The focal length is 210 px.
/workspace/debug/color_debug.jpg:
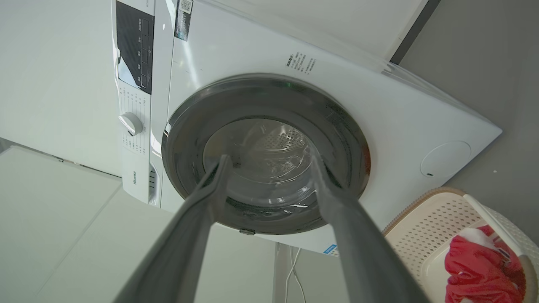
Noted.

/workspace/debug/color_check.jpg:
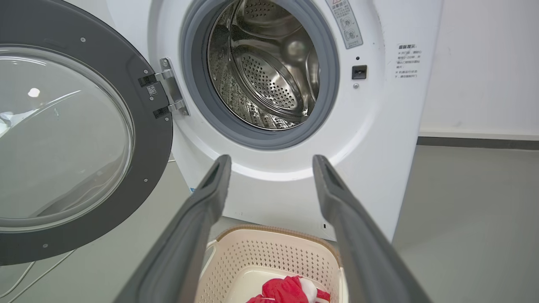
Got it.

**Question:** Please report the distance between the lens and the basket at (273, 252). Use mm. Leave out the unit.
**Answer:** 547

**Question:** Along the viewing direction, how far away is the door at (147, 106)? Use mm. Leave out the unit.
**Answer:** 455

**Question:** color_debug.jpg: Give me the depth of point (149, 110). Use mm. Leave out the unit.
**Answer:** 466

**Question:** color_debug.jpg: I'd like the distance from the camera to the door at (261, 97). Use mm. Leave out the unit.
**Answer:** 385

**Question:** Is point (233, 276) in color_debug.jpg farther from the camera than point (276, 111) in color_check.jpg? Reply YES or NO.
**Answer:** YES

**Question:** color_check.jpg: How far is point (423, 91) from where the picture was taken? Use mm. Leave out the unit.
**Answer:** 311

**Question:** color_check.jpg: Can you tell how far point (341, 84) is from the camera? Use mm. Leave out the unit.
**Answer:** 369

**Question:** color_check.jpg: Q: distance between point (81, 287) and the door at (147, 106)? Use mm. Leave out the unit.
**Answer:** 641

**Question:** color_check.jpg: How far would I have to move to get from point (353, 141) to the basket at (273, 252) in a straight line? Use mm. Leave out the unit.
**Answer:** 352

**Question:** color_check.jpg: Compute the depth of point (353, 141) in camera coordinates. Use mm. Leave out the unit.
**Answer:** 409

